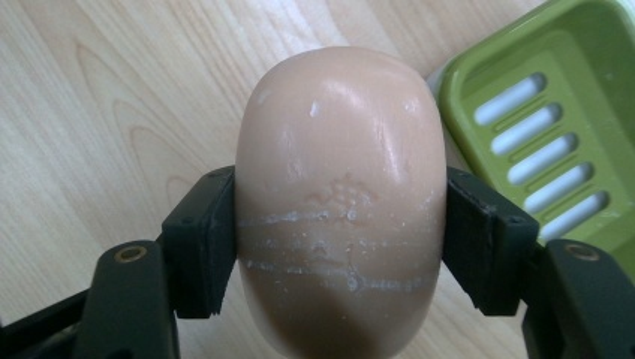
Operator: Less than 9 cm from the camera: is that where the green soap dish seen at 553,112 is?
Robot: no
Operator: Please tell me the depth of point 373,226 as seen from the camera. Use a full sentence.
Robot: Looking through the camera, point 373,226 is about 7.8 cm away.
Operator: depth of point 117,156
Use a full sentence.
Robot: Point 117,156 appears at a camera distance of 15.6 cm.
Operator: Find the distance between point 38,219 and the camera. Use a full sentence.
Robot: Seen from the camera, point 38,219 lies at a depth of 15.4 cm.
